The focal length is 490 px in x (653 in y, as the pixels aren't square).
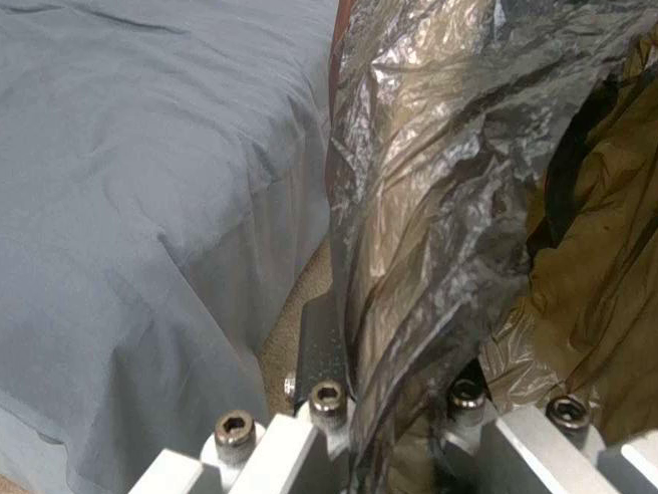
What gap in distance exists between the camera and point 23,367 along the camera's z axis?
0.35 metres

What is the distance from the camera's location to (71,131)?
481mm

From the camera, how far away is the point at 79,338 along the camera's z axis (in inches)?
13.52

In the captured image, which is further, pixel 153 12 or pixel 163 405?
pixel 153 12

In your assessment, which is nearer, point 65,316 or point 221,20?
point 65,316

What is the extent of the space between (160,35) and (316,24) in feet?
0.68

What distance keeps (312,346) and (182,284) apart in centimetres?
28.3

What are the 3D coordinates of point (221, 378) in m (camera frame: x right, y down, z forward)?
(-0.089, 0.081, 0.406)

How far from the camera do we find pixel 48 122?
19.22 inches

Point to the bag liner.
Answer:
(435,211)

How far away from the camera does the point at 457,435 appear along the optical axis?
0.10 metres

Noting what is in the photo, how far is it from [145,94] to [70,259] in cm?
21.3

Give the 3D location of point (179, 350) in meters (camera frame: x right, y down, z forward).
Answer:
(-0.115, 0.060, 0.377)

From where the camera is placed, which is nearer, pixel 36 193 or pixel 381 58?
pixel 381 58

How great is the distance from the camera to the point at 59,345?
345 mm

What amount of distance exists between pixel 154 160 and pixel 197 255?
96 mm

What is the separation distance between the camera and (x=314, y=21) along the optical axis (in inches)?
27.09

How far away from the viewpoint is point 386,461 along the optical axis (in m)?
0.10
